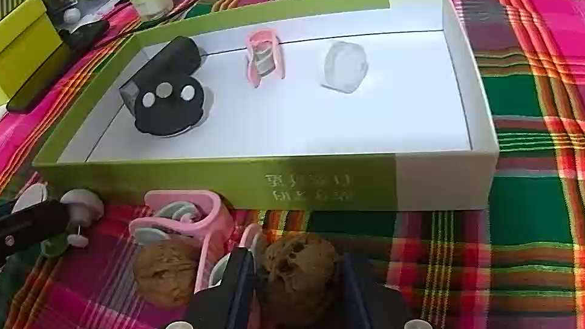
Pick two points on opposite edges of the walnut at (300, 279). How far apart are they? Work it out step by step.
Physical size ≈ 2.2 cm
Edges: (263, 282), (334, 278)
Size in the image = √((334 - 263)² + (282 - 278)²) = 71 px
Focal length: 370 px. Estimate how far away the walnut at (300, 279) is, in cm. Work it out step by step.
Distance = focal length × physical size / size in the image = 370 × 2.2 / 71 = 11.5 cm
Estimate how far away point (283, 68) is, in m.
0.23
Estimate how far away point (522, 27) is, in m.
0.22
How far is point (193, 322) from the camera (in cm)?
8.3
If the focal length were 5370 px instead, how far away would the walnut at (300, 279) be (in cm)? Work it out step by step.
Distance = focal length × physical size / size in the image = 5370 × 2.2 / 71 = 166.4 cm
